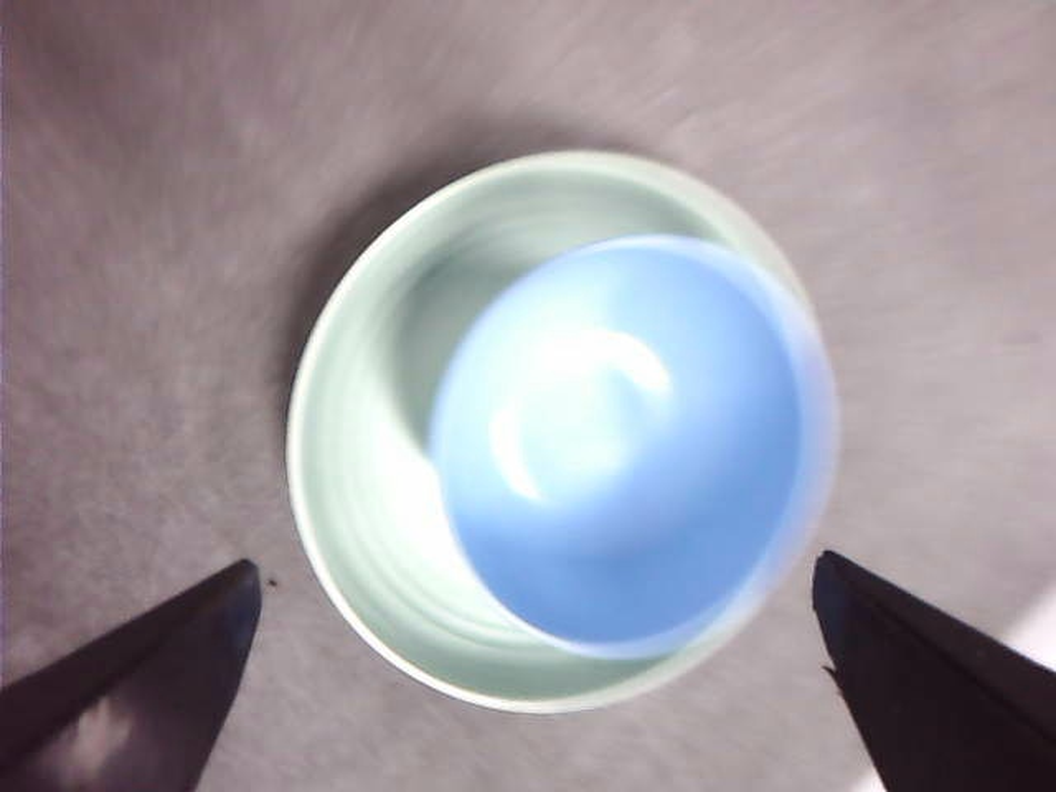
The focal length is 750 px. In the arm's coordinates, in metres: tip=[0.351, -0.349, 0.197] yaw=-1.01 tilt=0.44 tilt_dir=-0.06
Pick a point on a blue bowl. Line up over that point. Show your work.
Blue bowl: pixel (632, 433)
Going straight down, the gripper lands at: (431, 474)
Offset right in the image ≈ 0.080 m
Offset up in the image ≈ 0.013 m
Image right, in the arm's axes = (cos(yaw), sin(yaw)) = (cos(-1.01), sin(-1.01)) = (0.532, -0.847)
Image up, in the arm's axes = (-sin(yaw), cos(yaw)) = (0.847, 0.532)
Move = offset right × image right + offset up × image up = 0.080 × (0.532, -0.847) + 0.013 × (0.847, 0.532) = (0.054, -0.061) m
Goal = tip + move = (0.351, -0.349) + (0.054, -0.061) = (0.405, -0.410) m
Distance to move = √(0.054² + (-0.061)²) = 0.081 m
Lined up before moving (within 0.02 m)? 0.081 ≥ 0.02, so no
